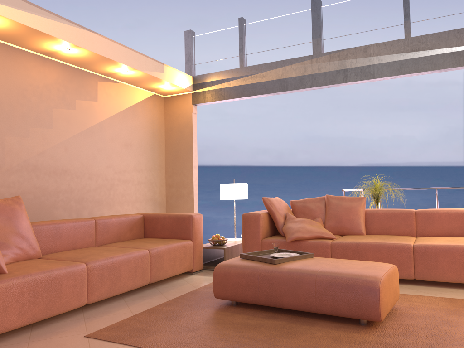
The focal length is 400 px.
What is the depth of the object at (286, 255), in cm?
329.9
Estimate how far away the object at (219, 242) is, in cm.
483.3
